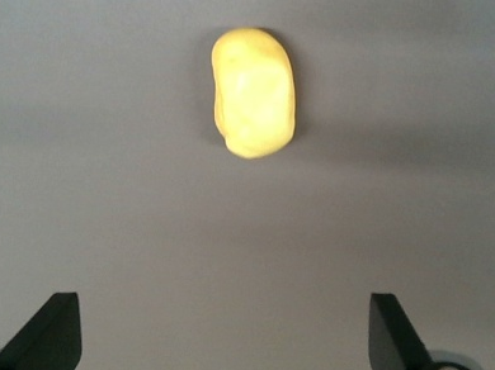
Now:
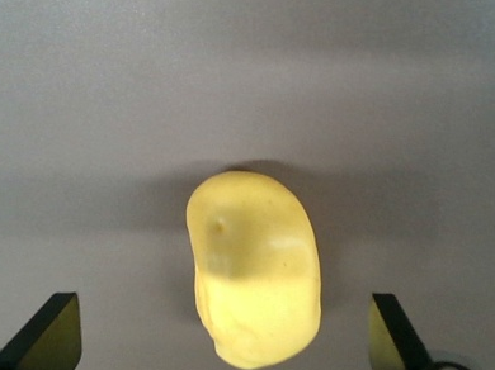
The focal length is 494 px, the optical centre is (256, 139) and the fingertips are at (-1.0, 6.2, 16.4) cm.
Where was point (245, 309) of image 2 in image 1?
[246, 109]
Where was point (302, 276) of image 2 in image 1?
[283, 92]
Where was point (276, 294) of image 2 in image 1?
[266, 101]
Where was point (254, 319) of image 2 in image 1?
[251, 115]
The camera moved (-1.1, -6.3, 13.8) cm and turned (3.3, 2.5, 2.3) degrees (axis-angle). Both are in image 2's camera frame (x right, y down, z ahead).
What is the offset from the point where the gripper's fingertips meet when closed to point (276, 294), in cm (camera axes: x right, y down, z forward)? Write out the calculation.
Match in image 1: (266, 101)
Lens distortion: small
Without the rotation = (266, 101) rotated by (-3.3, -2.5, -2.3) degrees = (243, 130)
Disparity in y = 130 - 294 = -164 px
Pixels from centre = 130 - 139 = -9 px
Depth = (focal length × move down - pixels from centre × move ahead) / disparity = (494 × (-6.3) - (-9) × 13.8) / (-164) = (-3112.2 - (-124.2)) / (-164) = -2988 / (-164) = 18.2 cm
Right of the camera = (x - centre x) × depth / focal length = (276 - 256) × 18.2 / 494 = 0.7 cm
Down from the camera = (y - centre y) × depth / focal length = (294 - 139) × 18.2 / 494 = 5.7 cm
From the fingertips = (right, down, depth) - fingertips = (0.7, 5.7, 18.2) - (-1.0, 6.2, 16.4) = (1.7, -0.5, 1.8) cm
If I closed now, would that point be between the fingertips? no
